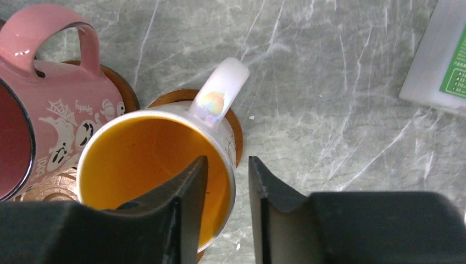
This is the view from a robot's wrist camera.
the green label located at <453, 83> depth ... 20.9 centimeters.
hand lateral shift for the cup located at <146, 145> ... Left 6.4 centimeters.
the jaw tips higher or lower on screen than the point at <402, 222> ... Higher.
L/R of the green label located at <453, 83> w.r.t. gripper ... Right.
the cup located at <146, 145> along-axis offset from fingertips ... 2.6 centimeters.
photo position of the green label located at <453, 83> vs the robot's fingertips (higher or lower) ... Higher.
